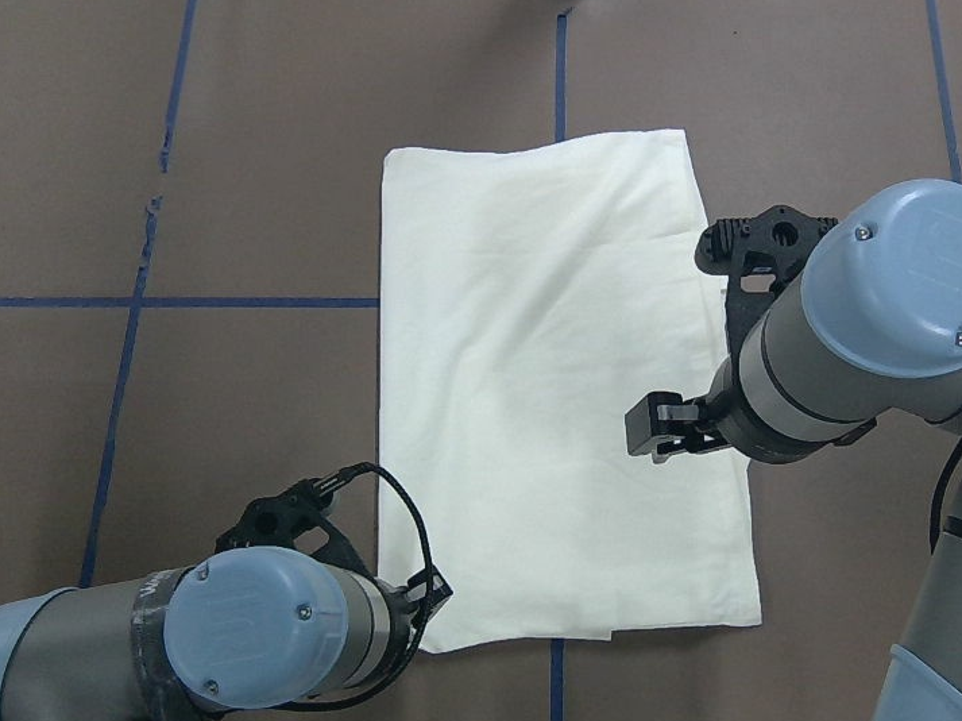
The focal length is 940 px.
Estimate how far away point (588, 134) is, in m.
0.947
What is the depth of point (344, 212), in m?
0.934
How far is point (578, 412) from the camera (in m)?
0.853
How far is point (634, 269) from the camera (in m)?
0.906
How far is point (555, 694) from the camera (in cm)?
77.4
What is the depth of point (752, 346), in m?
0.485
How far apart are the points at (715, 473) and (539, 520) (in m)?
0.160
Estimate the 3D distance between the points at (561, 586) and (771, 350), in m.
0.388
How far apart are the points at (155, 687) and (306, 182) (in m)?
0.605
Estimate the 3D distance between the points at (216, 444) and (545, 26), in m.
0.558
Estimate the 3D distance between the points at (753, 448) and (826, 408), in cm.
9.5
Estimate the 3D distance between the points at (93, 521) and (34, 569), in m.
0.059
